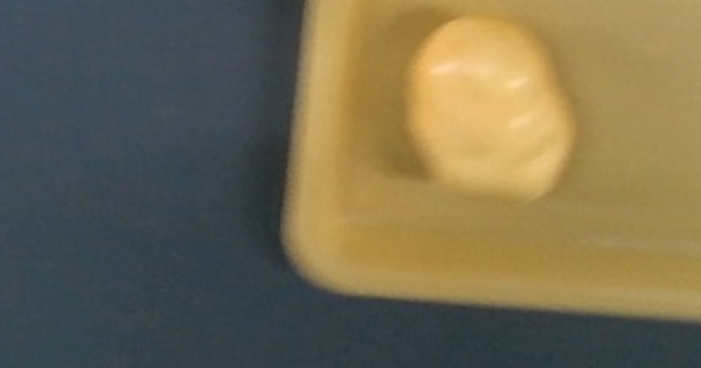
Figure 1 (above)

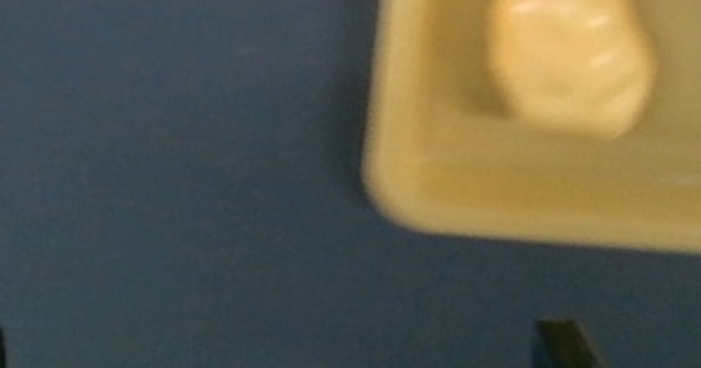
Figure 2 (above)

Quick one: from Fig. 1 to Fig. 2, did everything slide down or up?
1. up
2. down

1. up

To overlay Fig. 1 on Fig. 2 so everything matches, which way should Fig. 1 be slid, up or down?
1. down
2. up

2. up

